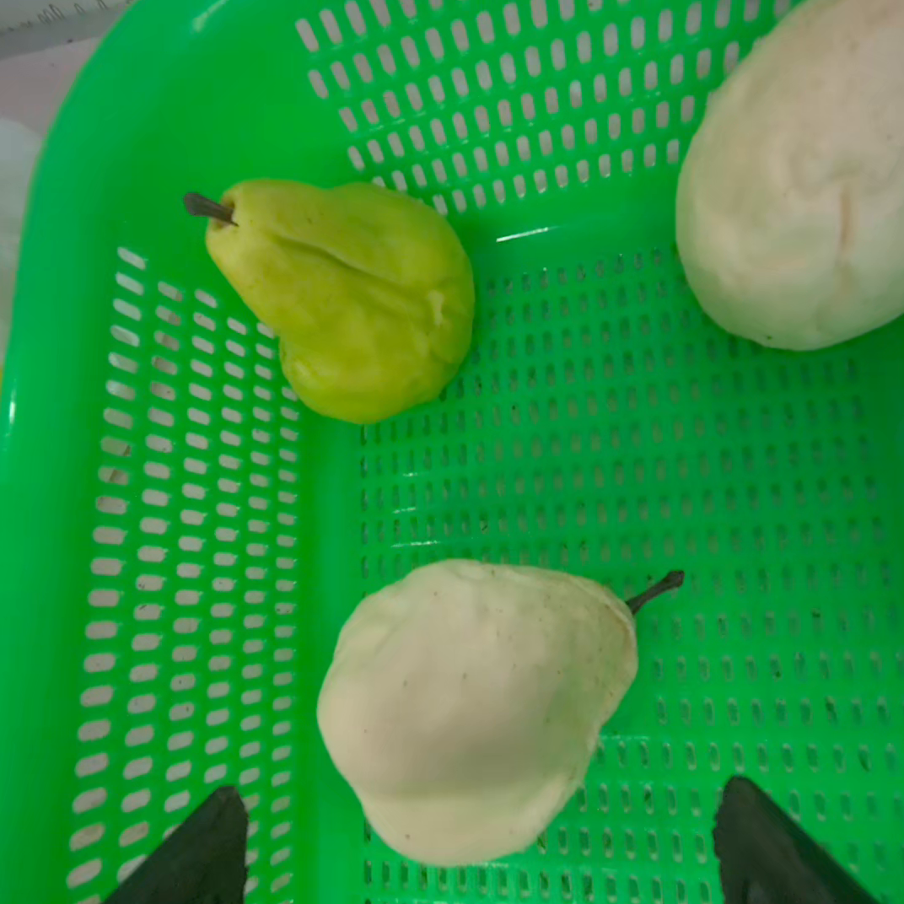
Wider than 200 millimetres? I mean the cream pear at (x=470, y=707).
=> No
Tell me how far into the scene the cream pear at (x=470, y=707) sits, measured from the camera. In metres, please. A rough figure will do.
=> Approximately 0.12 metres.
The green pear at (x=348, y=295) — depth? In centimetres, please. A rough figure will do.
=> It's 15 centimetres away.
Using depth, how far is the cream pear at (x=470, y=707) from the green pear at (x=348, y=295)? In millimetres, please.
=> It comes to 104 millimetres.
